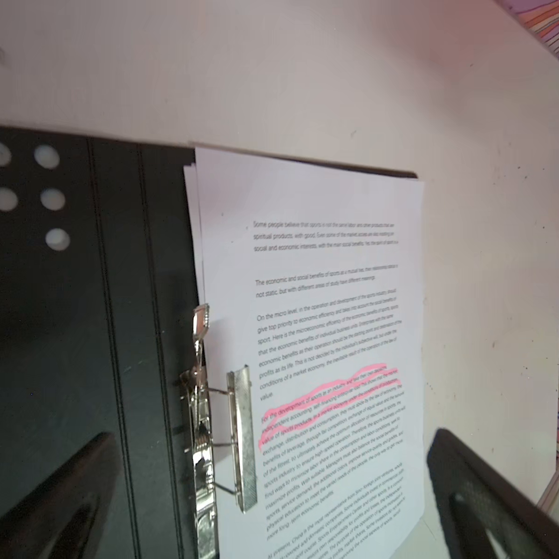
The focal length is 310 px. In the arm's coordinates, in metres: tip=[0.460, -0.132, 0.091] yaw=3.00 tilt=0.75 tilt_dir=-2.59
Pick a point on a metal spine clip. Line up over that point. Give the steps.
Metal spine clip: at (200, 425)
Spot straight below the gripper: (173, 381)
Offset right in the picture ≈ 0.015 m
Offset up in the picture ≈ -0.024 m
Picture right, in the arm's axes = (cos(yaw), sin(yaw)) = (cos(3.00), sin(3.00)) = (-0.990, 0.141)
Picture up, in the arm's axes = (-sin(yaw), cos(yaw)) = (-0.141, -0.990)
Move = offset right × picture right + offset up × picture up = 0.015 × (-0.990, 0.141) + (-0.024) × (-0.141, -0.990) = (-0.011, 0.026) m
Goal = tip + move = (0.460, -0.132) + (-0.011, 0.026) = (0.449, -0.106) m
Length of the move = √((-0.011)² + 0.026²) = 0.028 m
Lined up already (within 0.02 m)? 0.028 ≥ 0.02, so no
